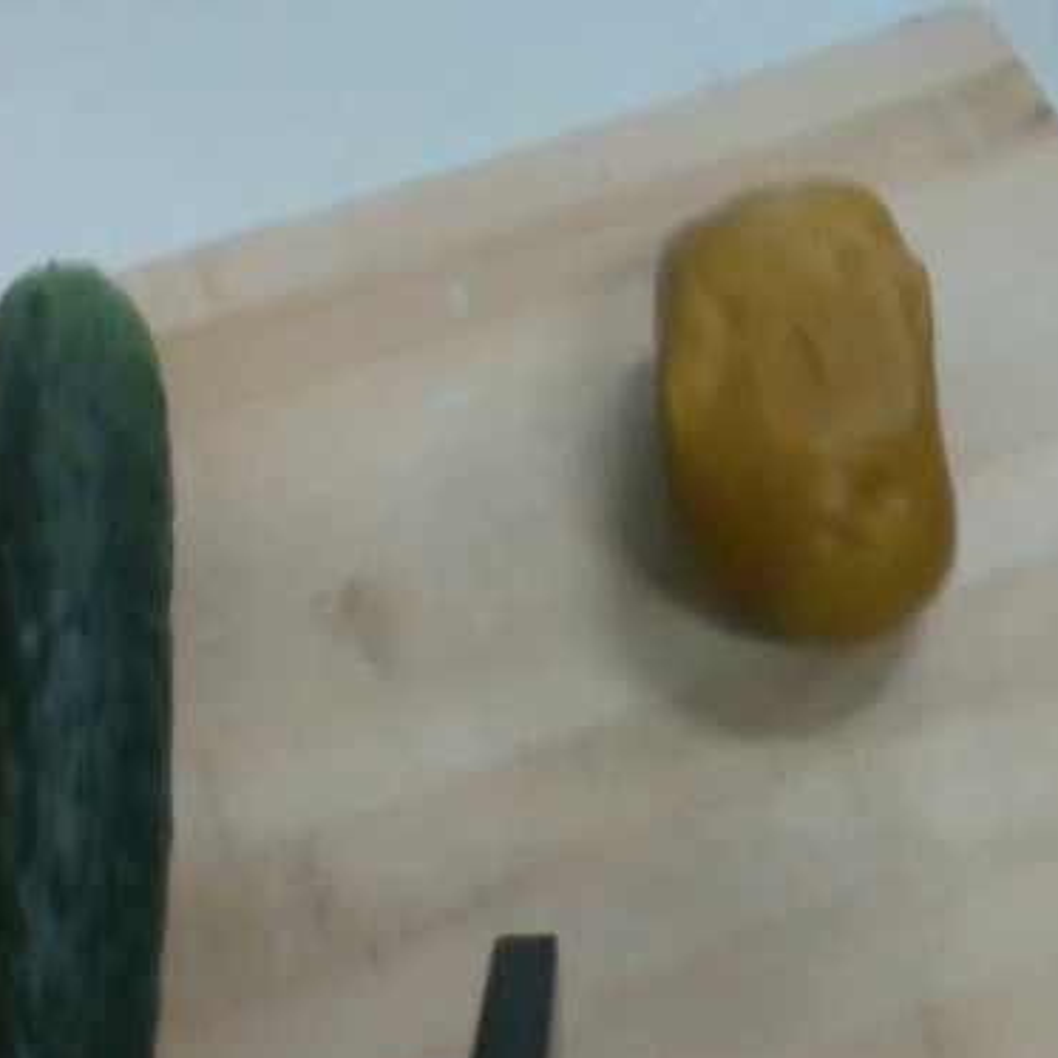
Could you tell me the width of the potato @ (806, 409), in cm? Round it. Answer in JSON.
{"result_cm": 5}

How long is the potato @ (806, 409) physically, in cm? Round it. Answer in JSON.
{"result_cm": 9}

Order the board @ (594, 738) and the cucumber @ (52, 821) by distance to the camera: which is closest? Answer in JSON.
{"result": "cucumber"}

